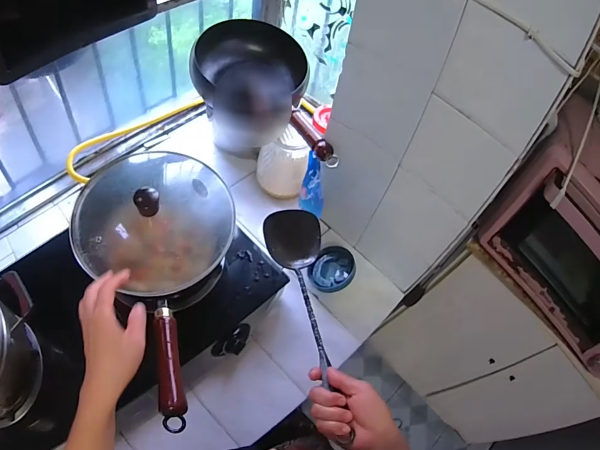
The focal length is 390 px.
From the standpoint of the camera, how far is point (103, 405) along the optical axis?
332mm

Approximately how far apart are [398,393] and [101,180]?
1.223m

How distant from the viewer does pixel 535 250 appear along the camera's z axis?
67.1 cm

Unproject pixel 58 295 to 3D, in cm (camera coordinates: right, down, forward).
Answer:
(-49.0, 16.0, 67.8)

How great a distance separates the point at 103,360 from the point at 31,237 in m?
0.524

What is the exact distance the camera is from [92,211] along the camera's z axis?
1.770 feet

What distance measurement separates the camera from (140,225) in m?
0.582

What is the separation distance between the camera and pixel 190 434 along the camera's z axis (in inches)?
22.02

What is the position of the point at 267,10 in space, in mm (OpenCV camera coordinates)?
(-58, -551, 888)

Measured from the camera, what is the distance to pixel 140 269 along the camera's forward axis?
1.922ft

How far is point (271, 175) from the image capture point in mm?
815

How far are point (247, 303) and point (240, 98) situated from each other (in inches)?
18.01

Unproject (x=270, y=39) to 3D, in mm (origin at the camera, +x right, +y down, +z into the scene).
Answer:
(-51, -419, 806)

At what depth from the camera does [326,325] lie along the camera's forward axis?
733mm

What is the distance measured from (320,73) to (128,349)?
0.845 metres

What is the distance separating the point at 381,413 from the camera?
0.398 metres
